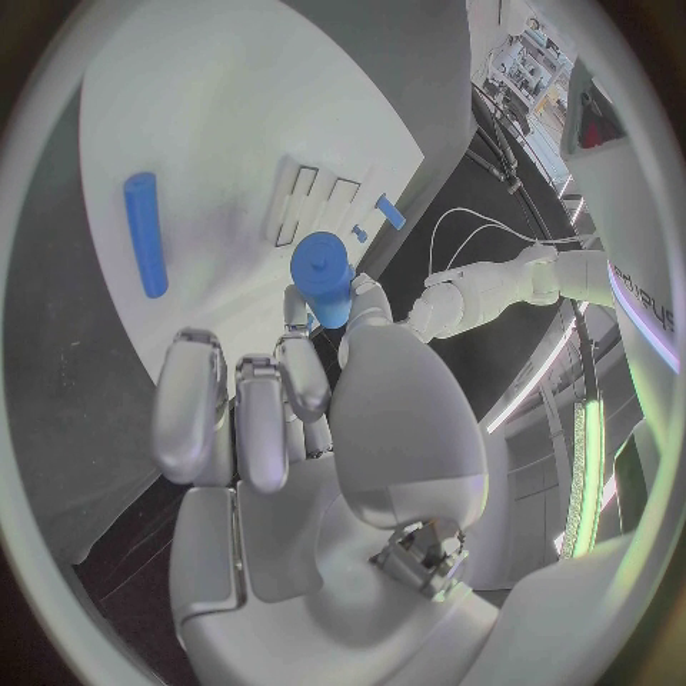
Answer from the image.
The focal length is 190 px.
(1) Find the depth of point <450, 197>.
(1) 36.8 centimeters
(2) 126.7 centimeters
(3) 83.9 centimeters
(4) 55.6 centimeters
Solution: 4
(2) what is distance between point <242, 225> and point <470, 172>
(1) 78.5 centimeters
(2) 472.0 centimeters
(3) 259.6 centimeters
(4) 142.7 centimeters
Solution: 1
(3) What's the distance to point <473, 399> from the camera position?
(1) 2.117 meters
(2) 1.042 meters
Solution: 2
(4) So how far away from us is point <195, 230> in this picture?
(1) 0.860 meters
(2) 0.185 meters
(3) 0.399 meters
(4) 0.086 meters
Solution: 4
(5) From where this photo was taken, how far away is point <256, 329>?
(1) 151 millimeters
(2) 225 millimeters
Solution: 2
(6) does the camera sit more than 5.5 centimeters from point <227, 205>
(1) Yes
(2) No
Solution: 1
